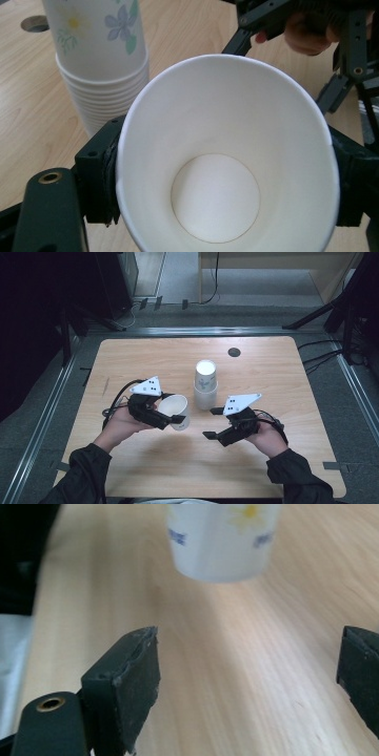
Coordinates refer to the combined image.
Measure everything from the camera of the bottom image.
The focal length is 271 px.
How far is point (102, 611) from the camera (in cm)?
26.5
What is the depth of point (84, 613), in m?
0.264
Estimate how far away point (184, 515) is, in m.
0.125
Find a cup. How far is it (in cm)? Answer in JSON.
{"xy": [225, 530], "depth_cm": 12.4}
